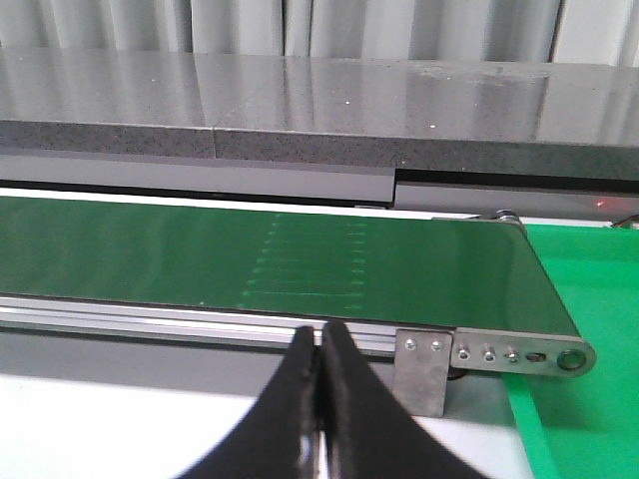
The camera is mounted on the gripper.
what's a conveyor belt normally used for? moving items along
What distance is there between the point at 583,420 and point 446,210 (mm)? Tell me briefly. Between the point at 583,420 and point 446,210, the distance is 328mm.
How far away does the point at 583,420 sit from the point where this was shot (mm)? Tell me briefly. The camera is separated from the point at 583,420 by 321mm.
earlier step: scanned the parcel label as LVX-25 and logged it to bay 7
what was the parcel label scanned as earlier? LVX-25
Out of point 446,210 and point 301,52, which one is the farther away? Use a full sentence. Between point 301,52 and point 446,210, the one that lies farther from the camera is point 301,52.
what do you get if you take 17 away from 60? 43
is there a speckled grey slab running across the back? yes, there is
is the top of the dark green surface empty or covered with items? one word empty
